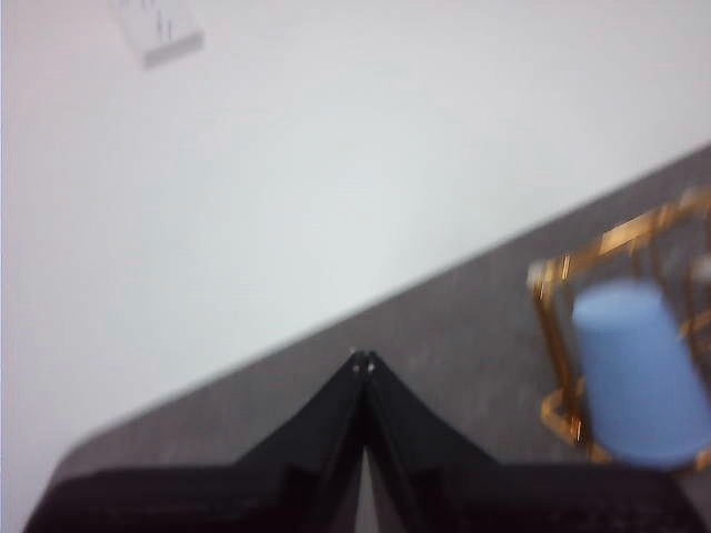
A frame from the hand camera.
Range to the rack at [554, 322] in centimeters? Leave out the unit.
40.0
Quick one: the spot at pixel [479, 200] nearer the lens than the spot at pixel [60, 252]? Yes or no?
No
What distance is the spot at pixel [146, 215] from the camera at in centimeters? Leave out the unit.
74.1
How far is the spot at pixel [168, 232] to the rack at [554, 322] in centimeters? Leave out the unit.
57.3
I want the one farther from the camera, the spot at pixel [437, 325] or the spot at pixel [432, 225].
spot at pixel [432, 225]
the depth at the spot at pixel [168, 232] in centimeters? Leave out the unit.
75.2
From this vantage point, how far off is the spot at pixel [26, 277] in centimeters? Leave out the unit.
72.5
